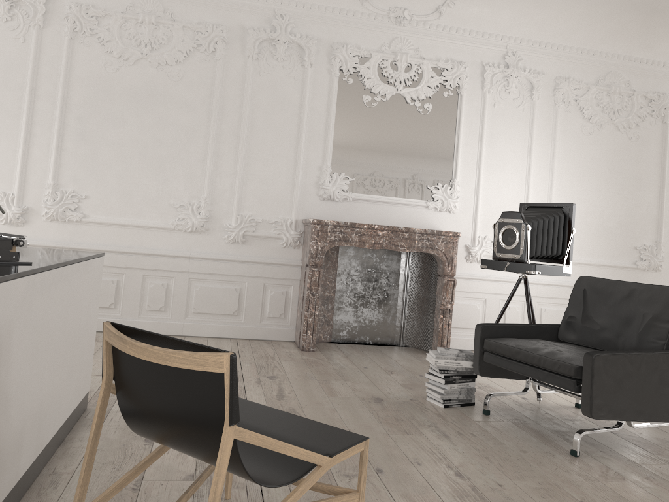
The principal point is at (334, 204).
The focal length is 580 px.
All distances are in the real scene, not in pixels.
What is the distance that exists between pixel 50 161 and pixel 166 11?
183 centimetres

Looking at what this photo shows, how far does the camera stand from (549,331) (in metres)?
4.17

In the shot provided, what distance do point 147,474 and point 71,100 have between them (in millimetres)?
4073

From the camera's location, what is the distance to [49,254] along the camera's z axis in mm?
2812

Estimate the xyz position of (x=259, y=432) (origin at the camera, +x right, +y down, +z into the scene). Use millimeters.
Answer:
(-263, 794, 2015)

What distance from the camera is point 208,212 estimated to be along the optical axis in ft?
18.7

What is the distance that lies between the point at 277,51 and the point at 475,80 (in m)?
2.18

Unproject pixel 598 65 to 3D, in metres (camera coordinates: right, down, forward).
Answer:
(3.03, -1.60, 6.63)

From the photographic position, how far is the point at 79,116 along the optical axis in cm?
551

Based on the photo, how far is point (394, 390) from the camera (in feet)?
14.0

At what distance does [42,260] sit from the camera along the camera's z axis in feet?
8.01

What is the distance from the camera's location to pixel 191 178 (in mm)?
5698

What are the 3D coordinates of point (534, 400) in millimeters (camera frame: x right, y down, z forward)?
(1496, 1465, 4329)

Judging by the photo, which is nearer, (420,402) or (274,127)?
(420,402)

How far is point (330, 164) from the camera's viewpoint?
5.97m

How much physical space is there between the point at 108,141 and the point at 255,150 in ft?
4.61

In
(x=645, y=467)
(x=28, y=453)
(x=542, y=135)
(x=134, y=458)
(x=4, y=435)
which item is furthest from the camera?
(x=542, y=135)

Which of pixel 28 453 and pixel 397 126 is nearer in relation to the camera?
pixel 28 453

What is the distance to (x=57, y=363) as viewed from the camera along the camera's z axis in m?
2.52

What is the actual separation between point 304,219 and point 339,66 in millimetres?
1634

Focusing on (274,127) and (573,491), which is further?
(274,127)

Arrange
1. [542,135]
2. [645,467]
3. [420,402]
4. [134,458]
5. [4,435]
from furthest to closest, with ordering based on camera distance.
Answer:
[542,135] > [420,402] > [645,467] > [134,458] > [4,435]

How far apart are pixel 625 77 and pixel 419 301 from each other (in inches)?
141
